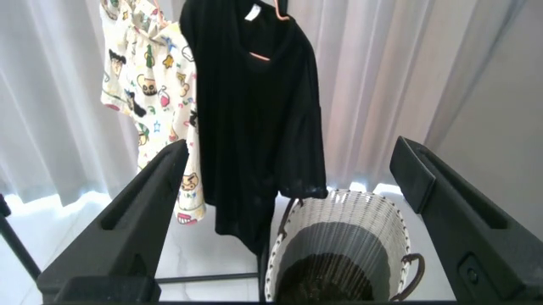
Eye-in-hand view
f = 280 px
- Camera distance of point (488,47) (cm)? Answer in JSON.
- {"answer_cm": 115.3}
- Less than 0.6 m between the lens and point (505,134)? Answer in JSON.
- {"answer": false}
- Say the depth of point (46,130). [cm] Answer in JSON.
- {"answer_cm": 122.1}
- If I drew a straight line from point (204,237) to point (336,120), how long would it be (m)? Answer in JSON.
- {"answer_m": 0.852}
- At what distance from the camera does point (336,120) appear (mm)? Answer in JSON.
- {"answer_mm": 1403}
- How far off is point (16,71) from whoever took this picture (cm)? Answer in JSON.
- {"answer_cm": 106.9}
